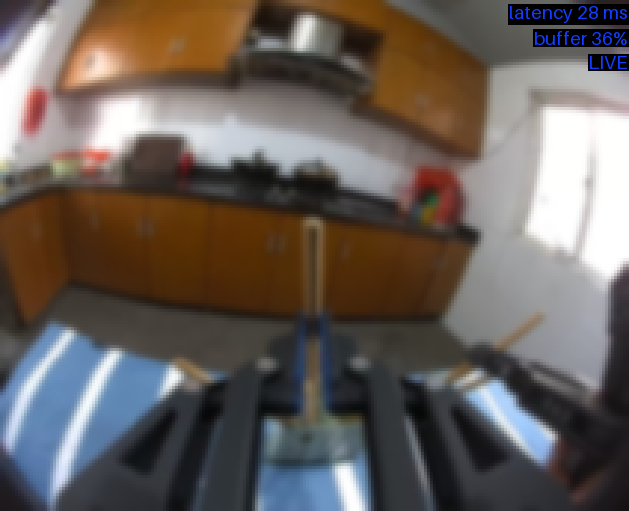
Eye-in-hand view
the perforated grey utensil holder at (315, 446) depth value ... 0.21 m.
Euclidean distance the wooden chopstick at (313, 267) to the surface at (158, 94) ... 2.04 m.
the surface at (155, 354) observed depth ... 0.96 m.
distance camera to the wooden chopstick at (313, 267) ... 0.10 m.
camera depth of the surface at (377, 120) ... 1.63 m.
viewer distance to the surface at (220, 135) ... 1.50 m.
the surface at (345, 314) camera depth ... 1.61 m.
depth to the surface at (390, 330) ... 1.67 m.
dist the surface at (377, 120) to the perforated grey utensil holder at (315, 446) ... 1.96 m.
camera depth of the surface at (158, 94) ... 1.24 m.
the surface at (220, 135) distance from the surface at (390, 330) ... 1.88 m.
